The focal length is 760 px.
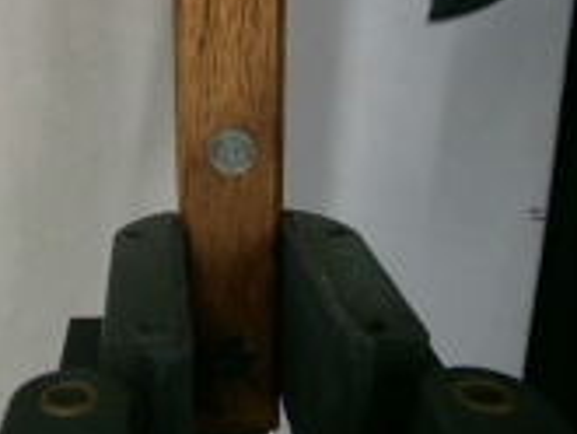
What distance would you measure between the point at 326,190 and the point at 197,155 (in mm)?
77

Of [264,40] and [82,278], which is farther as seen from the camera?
[82,278]

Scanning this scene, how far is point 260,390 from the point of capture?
3.46 inches

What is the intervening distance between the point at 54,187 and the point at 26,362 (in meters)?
0.036

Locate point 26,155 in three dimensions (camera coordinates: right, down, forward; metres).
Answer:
(-0.055, -0.013, 0.153)

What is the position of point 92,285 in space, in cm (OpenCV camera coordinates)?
(-4.0, 1.4, 15.1)

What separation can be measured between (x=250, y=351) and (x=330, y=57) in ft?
0.307

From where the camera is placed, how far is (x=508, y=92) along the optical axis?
0.170 meters

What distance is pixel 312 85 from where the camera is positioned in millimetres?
164

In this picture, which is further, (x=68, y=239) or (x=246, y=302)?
(x=68, y=239)

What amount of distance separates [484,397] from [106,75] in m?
0.115

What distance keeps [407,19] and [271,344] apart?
0.103m

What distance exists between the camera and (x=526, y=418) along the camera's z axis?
2.57 inches

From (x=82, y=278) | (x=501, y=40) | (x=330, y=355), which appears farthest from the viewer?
(x=501, y=40)

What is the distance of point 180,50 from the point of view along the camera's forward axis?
8.7 centimetres

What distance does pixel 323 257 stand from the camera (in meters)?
0.084

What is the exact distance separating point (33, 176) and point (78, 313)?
0.099 ft

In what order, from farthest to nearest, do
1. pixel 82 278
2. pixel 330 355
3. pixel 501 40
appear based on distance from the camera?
1. pixel 501 40
2. pixel 82 278
3. pixel 330 355

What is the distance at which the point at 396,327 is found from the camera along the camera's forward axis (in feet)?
0.238

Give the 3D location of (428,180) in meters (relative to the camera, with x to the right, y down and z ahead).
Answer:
(0.028, -0.008, 0.164)

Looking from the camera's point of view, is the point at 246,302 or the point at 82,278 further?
the point at 82,278

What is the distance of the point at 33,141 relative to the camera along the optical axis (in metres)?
0.154

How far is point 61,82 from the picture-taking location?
0.157 meters
